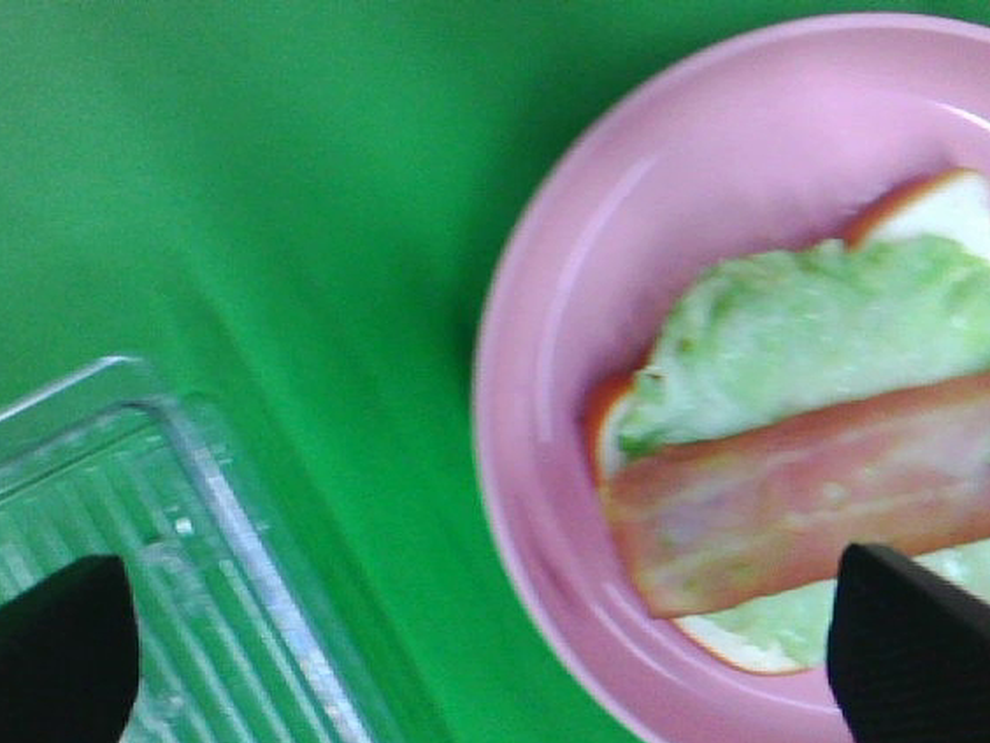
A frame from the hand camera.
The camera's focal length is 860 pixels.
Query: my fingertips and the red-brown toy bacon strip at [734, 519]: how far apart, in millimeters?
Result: 128 mm
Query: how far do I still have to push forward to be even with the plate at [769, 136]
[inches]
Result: 5.5 in
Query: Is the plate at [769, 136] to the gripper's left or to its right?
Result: Right
